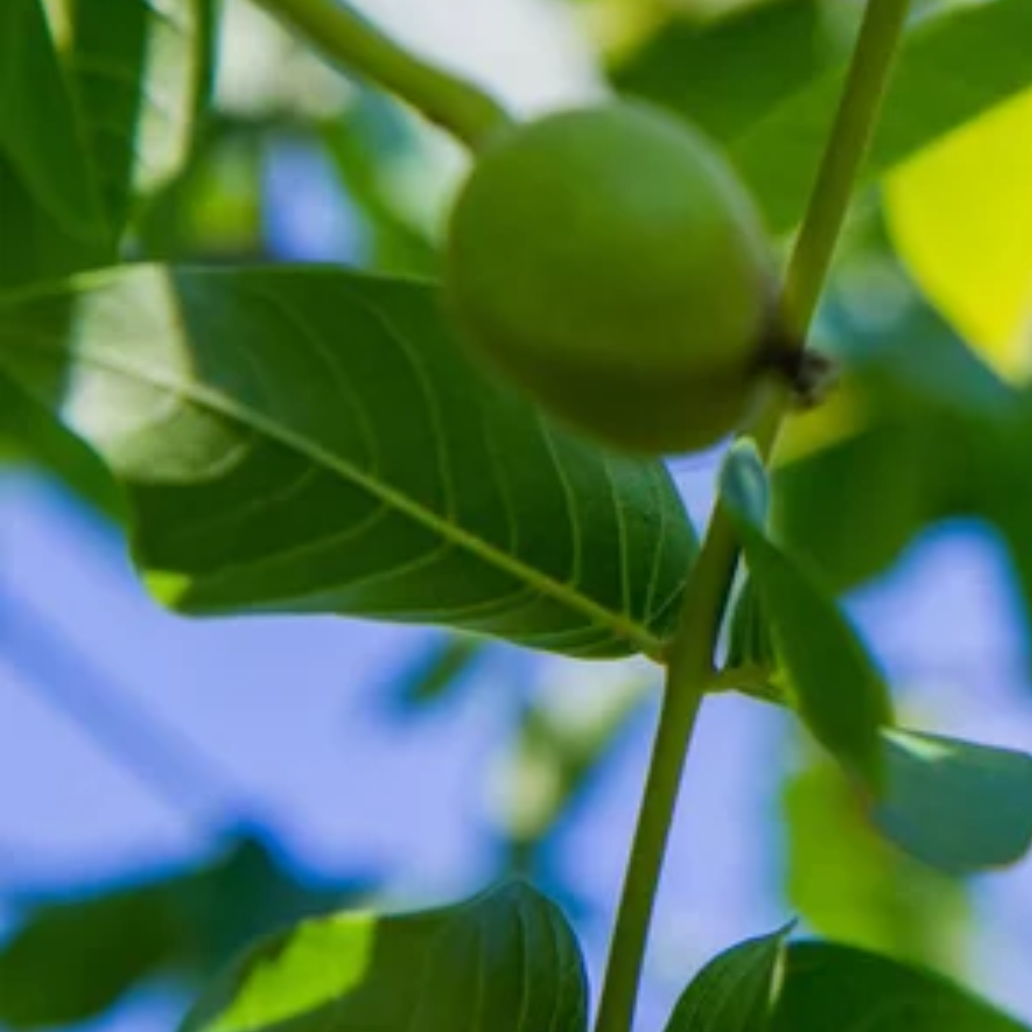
**Question:** distance from camera to the green walnut at 617,278 (cm)?
**Answer:** 47.3 centimetres

**Question:** What's the distance from my viewpoint to the dark green leaf at 925,89 (cm)?
**Answer:** 68.2 centimetres

**Question:** how far the green walnut at 617,278 from the dark green leaf at 925,89
In cm, please.
**Answer:** 21.4 centimetres

**Question:** What's the depth to pixel 162,498 (cm)?
**Answer:** 53.9 centimetres

**Question:** Roughly how far is pixel 78,383 from pixel 162,498 in the actual scene (cm)?
**Answer:** 1.8 centimetres

